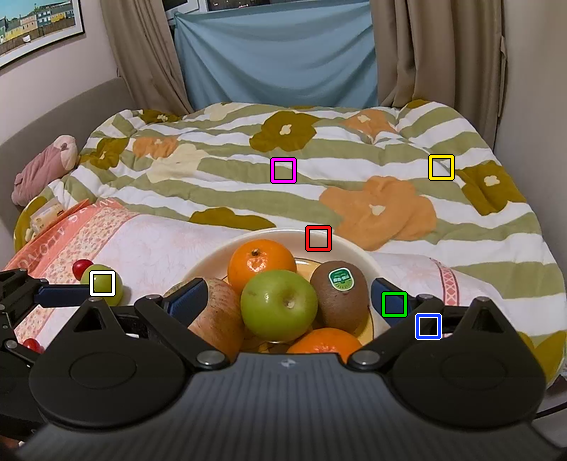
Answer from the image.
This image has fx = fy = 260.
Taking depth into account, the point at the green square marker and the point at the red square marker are 16 cm apart.
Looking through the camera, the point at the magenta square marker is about 76 cm away.
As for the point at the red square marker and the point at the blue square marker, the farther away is the point at the red square marker.
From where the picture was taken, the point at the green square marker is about 10 cm away.
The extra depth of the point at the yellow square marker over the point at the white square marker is 40 cm.
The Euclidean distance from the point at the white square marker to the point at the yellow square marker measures 76 cm.
